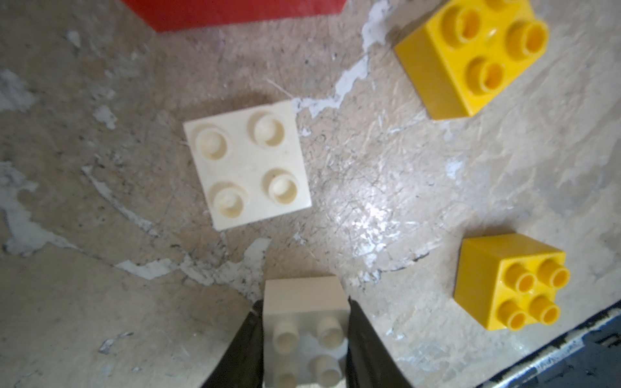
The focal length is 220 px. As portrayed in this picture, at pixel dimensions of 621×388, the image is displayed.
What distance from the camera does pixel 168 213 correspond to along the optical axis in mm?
84

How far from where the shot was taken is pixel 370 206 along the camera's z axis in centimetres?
9.5

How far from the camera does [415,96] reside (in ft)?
0.29

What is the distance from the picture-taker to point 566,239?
0.11 metres

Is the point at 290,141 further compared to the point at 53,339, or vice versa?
the point at 53,339

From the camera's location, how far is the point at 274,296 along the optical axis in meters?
0.09

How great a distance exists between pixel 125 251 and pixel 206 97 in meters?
0.06

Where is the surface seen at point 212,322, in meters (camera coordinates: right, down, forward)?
(-0.042, 0.054, 0.096)

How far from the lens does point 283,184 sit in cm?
6.8

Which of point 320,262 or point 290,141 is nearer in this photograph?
point 290,141

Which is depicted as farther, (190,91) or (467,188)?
(467,188)

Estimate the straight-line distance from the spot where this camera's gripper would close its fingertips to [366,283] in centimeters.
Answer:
3.0

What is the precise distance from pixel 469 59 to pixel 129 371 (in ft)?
0.57

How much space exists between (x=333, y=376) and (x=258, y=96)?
0.331ft

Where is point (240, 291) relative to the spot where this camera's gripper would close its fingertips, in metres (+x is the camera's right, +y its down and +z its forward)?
(-0.029, -0.009, -0.001)

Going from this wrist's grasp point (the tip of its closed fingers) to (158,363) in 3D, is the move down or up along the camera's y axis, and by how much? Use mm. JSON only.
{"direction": "down", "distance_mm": 21}

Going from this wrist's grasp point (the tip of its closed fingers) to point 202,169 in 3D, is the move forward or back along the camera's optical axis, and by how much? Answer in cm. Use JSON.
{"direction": "back", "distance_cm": 3.0}

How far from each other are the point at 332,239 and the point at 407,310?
55mm

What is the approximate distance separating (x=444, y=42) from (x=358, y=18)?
1.22 inches

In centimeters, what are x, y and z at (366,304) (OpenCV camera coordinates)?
(2.8, 5.1, 10.5)

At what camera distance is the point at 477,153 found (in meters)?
0.10

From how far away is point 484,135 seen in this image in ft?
0.31

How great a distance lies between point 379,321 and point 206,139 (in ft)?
0.35

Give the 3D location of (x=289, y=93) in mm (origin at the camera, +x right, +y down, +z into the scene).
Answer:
(-7, -34, 81)

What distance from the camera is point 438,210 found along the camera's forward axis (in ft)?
0.33
